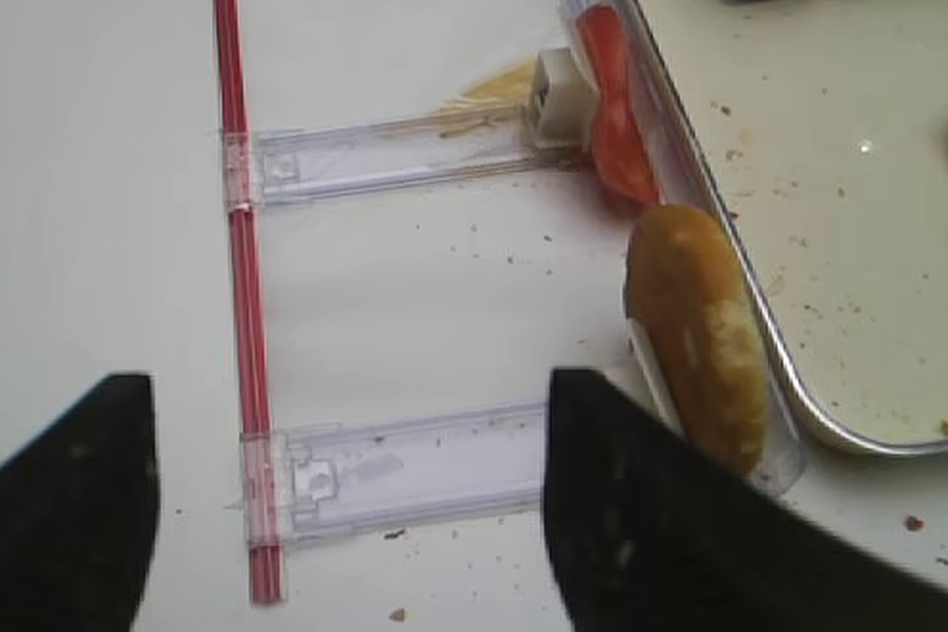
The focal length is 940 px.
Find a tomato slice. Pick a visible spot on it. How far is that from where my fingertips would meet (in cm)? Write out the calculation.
Where the fingertips would meet: pixel (352, 437), depth ≈ 12.1 cm
Tomato slice: pixel (617, 148), depth ≈ 33.7 cm
Forward = object depth - fingertip depth = 33.7 - 12.1 = 21.6 cm
Right of the fingertips ≈ 9.7 cm
Down from the fingertips ≈ -5.4 cm
Total distance = √(forward² + right² + down²) = √(21.6² + 9.7² + (-5.4)²) = 24.3 cm
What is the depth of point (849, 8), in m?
0.41
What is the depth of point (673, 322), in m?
0.27
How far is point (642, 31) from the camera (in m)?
0.39
